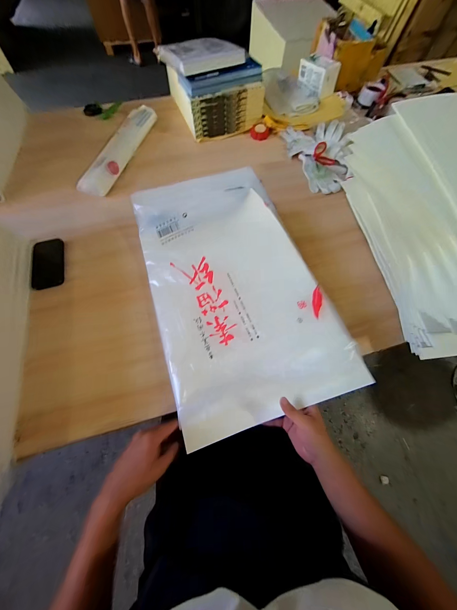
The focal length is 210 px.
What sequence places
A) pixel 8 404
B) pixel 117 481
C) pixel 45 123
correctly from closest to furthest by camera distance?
pixel 117 481, pixel 8 404, pixel 45 123

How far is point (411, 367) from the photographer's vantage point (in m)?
1.239

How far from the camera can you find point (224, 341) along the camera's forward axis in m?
0.462

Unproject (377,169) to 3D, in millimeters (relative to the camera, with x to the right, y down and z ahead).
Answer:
(360, -327, 512)

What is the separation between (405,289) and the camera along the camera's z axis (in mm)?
482

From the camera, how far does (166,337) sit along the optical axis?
1.540 feet

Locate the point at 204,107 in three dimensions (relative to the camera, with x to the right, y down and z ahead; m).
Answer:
(-0.079, -0.645, 0.694)

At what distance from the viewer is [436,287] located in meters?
0.413

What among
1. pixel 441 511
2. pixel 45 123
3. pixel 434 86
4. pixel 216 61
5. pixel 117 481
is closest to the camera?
pixel 117 481

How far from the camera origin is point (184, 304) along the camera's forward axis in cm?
49.5

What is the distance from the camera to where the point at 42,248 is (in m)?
0.562

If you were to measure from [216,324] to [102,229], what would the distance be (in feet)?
1.478

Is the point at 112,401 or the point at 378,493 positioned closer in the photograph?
the point at 112,401

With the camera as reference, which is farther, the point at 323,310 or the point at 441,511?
the point at 441,511

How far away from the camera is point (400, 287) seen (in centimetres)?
49.7

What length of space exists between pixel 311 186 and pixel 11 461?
99.5 cm

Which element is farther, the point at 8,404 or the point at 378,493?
the point at 378,493

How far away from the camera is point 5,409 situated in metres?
0.413

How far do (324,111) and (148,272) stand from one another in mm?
915

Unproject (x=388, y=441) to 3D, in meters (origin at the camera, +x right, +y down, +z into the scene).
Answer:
(0.843, 0.719, 1.121)

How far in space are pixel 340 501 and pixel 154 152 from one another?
3.422ft

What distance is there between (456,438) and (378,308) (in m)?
1.242

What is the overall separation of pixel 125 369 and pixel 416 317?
627 millimetres
